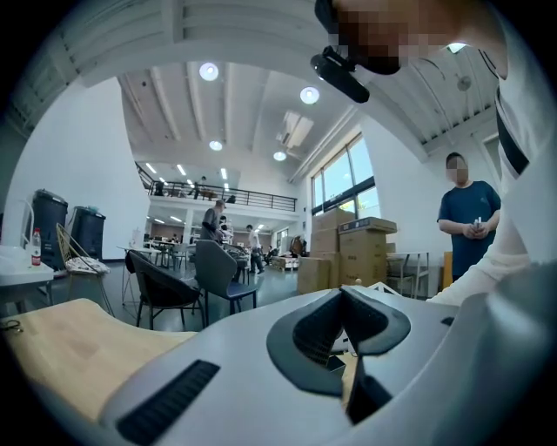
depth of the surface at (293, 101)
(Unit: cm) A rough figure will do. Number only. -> 359
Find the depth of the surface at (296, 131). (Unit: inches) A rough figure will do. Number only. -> 168
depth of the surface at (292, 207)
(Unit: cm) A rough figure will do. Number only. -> 648
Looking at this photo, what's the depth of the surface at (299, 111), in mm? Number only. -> 3929
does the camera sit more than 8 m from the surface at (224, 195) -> Nope
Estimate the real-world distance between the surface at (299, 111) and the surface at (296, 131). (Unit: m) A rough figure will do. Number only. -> 0.82
